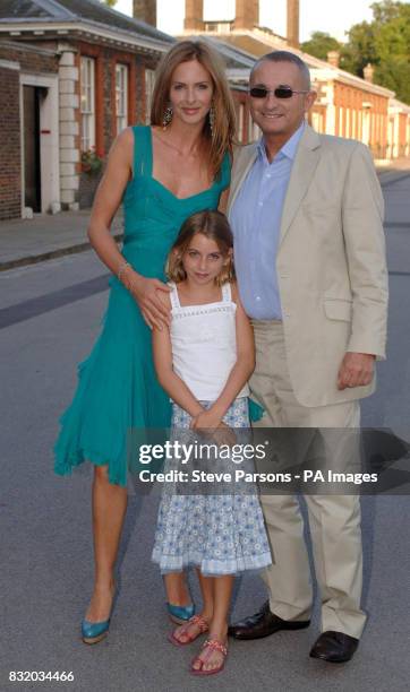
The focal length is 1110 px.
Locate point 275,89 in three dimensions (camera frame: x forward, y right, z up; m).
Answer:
(3.44, 0.22, 0.79)

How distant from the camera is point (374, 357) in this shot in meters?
3.46

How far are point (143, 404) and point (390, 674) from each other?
1167 mm

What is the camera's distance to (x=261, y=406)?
12.1 feet

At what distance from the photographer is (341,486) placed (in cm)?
354

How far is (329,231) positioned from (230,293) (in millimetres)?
379

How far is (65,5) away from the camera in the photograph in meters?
26.6

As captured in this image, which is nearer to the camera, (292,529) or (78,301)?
(292,529)

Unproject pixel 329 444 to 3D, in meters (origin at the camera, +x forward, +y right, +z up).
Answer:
(3.59, 0.40, -0.32)

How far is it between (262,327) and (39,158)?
22205 millimetres

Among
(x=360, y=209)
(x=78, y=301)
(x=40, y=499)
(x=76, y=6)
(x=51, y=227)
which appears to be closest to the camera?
(x=360, y=209)

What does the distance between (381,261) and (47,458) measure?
312 cm

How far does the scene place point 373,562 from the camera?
14.8 feet

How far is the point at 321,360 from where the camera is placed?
3.50 m

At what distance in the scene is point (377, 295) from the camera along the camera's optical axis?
342 centimetres

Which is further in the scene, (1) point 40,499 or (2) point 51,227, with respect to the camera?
(2) point 51,227

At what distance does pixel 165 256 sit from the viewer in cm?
363

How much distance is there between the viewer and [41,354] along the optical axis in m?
9.07

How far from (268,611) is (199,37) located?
6.76ft

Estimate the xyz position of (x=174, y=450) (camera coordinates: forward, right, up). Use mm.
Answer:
(3598, -97, -339)

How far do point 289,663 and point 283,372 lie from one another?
3.07 ft

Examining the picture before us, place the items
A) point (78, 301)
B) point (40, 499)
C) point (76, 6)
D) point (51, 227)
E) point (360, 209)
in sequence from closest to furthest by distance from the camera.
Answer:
point (360, 209), point (40, 499), point (78, 301), point (51, 227), point (76, 6)

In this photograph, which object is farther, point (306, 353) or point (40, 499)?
point (40, 499)
